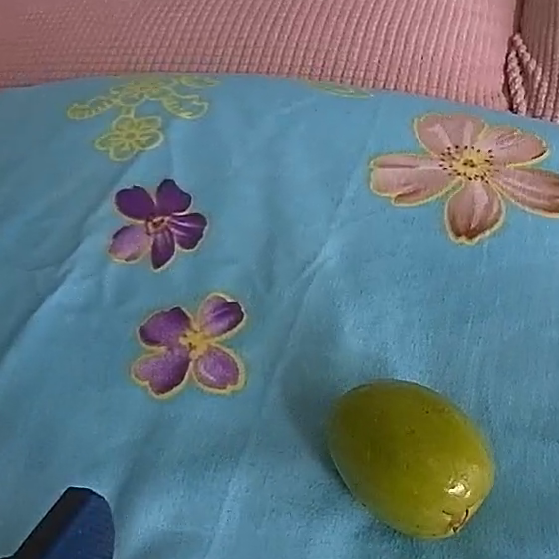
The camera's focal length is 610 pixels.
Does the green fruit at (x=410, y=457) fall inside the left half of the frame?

No.

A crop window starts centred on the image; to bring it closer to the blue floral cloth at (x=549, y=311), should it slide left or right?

Right.

